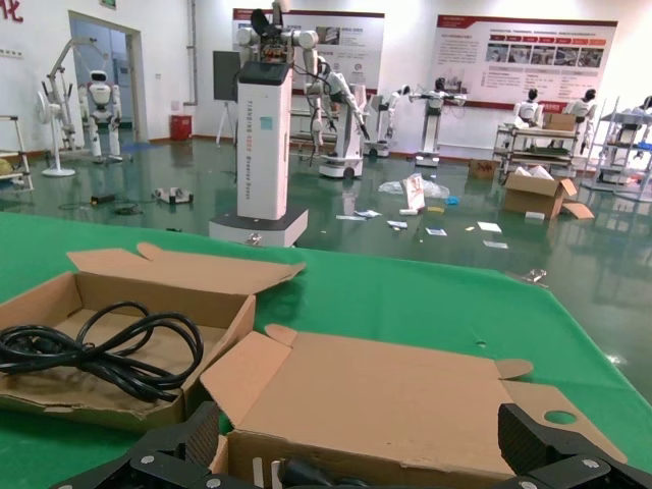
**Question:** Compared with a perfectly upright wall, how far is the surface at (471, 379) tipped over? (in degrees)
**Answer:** 80

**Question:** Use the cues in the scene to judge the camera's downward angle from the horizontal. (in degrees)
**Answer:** 20

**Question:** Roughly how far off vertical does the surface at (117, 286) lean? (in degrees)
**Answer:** 6

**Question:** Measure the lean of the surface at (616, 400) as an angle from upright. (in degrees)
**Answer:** 90

